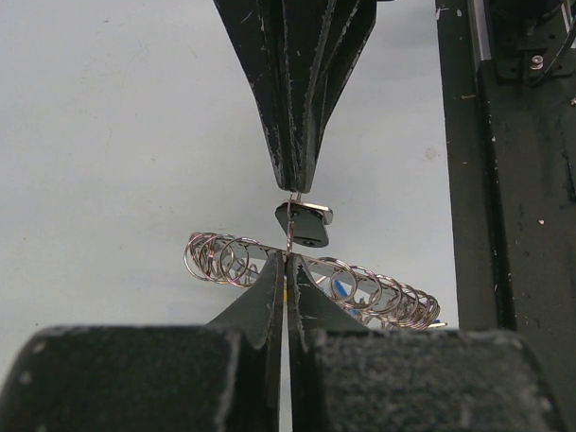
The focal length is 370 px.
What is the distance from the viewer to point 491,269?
1.043 ft

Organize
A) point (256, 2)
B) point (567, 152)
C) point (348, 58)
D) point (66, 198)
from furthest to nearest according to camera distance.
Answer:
point (66, 198) → point (567, 152) → point (348, 58) → point (256, 2)

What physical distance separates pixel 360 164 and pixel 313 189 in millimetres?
54

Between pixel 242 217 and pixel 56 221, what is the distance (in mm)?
223

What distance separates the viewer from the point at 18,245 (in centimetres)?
41.5

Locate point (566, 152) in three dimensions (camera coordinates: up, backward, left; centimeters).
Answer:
(5.8, -33.5, -25.6)

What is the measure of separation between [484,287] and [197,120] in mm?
349

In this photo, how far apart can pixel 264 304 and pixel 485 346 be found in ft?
0.211

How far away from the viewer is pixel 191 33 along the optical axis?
49.8 centimetres

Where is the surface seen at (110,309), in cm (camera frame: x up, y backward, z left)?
(-9.2, -36.2, 17.5)

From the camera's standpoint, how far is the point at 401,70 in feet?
1.340

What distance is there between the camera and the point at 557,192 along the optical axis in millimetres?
324

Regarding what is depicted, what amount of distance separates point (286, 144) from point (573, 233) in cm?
30.1

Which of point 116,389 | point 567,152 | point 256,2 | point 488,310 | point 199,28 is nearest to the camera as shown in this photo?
point 116,389

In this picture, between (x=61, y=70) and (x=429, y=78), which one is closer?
(x=429, y=78)

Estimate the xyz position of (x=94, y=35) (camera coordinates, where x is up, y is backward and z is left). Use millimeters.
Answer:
(265, -538, 284)

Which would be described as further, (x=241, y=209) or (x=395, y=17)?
(x=395, y=17)

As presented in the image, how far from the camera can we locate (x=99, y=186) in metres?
0.428

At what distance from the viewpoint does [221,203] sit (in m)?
0.386

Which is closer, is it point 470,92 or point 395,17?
point 470,92

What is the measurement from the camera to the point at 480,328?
0.301 m

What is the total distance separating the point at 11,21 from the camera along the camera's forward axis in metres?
0.586

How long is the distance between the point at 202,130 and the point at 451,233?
289mm
